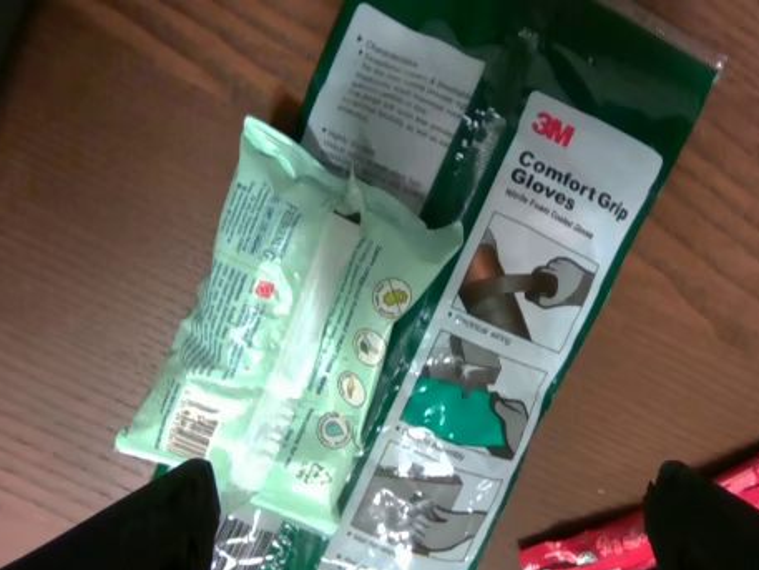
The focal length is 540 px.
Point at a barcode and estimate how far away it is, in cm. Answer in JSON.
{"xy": [195, 424], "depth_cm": 18.3}
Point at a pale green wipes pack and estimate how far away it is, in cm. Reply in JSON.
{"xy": [283, 338], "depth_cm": 17.8}
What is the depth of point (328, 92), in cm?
19.2
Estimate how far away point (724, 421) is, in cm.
24.1
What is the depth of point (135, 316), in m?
0.206
